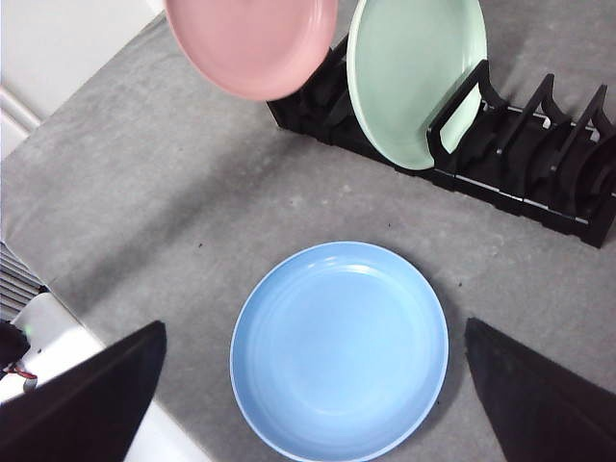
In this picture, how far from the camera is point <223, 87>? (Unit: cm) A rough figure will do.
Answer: 45
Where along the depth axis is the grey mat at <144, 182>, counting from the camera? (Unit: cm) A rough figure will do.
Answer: 61
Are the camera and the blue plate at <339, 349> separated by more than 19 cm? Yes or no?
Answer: Yes.
